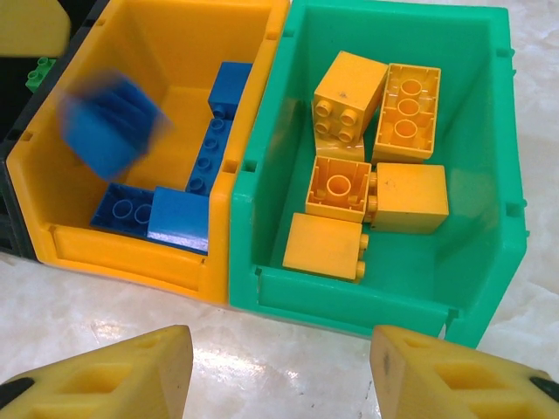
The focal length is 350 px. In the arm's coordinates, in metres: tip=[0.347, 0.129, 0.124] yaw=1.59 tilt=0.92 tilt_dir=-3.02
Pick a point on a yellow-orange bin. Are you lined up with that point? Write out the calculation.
Yellow-orange bin: at (132, 251)
Going straight down, the gripper lands at: (306, 364)
Error right in the image ≈ -0.090 m
Error up in the image ≈ 0.055 m
Image right, in the arm's axes = (cos(yaw), sin(yaw)) = (cos(1.59), sin(1.59)) = (-0.019, 1.000)
Image up, in the arm's axes = (-sin(yaw), cos(yaw)) = (-1.000, -0.019)
Move = error right × image right + error up × image up = -0.090 × (-0.019, 1.000) + 0.055 × (-1.000, -0.019) = (-0.053, -0.091) m
Goal = tip + move = (0.347, 0.129) + (-0.053, -0.091) = (0.294, 0.038) m
Distance to move = √((-0.053)² + (-0.091)²) = 0.105 m
Lined up (within 0.02 m)? 0.105 ≥ 0.02, so no
